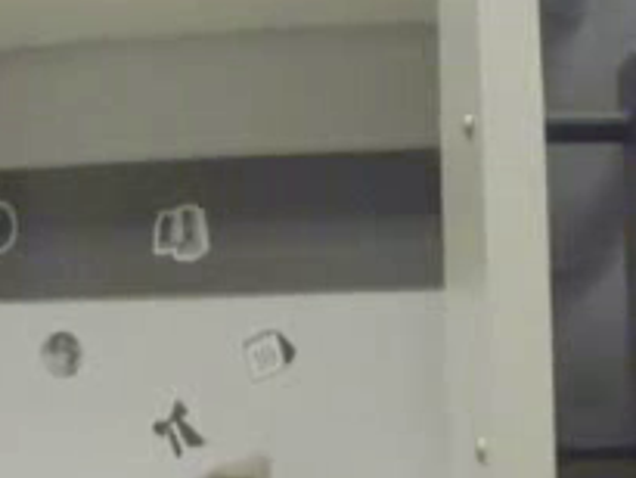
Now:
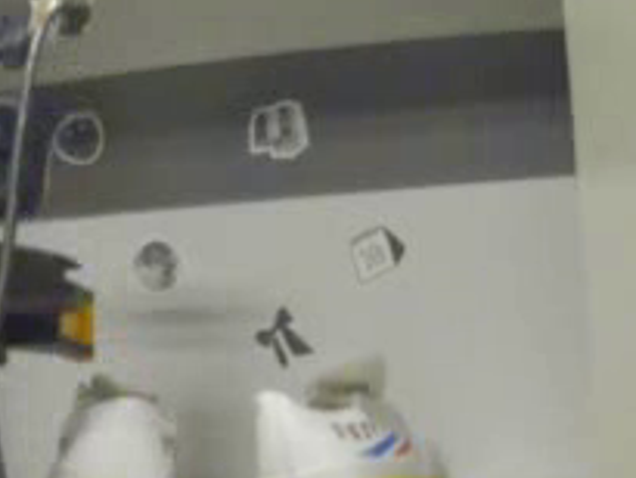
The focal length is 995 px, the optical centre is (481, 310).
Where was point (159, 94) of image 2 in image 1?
[73, 191]
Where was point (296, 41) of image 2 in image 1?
[204, 148]
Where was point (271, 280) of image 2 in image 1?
[169, 375]
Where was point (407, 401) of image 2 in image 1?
out of view
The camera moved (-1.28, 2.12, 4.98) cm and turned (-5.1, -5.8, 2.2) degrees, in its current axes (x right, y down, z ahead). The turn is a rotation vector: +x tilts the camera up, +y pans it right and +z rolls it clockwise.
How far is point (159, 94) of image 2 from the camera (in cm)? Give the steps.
In image 1: (73, 191)
Lens distortion: too large to triangulate
Estimated depth ≈ 73.8 cm
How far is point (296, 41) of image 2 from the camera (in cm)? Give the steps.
In image 1: (204, 148)
Lens distortion: too large to triangulate
Estimated depth ≈ 72.9 cm
